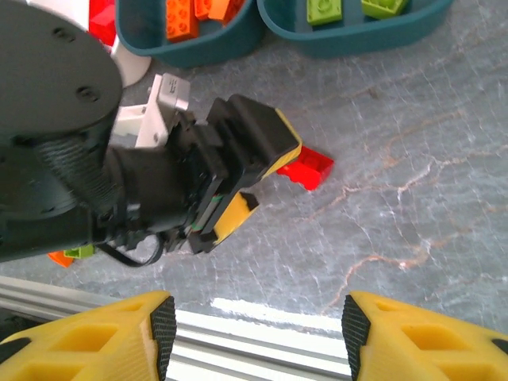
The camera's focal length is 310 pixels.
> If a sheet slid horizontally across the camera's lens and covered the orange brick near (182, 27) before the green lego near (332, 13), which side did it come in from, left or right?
Left.
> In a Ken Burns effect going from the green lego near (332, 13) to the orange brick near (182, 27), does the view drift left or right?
Left.
